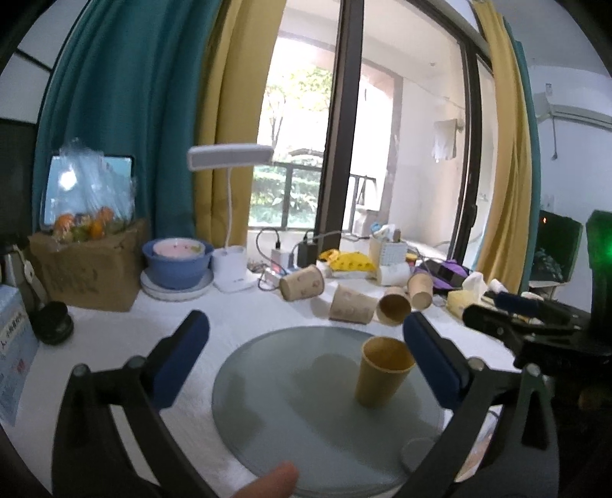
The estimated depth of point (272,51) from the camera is 16.3 inches.
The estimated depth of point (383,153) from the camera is 80.9 inches.
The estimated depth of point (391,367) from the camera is 10.5 inches.
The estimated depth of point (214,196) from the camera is 20.2 inches.
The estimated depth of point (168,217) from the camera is 19.7 inches.
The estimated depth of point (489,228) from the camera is 36.3 inches.
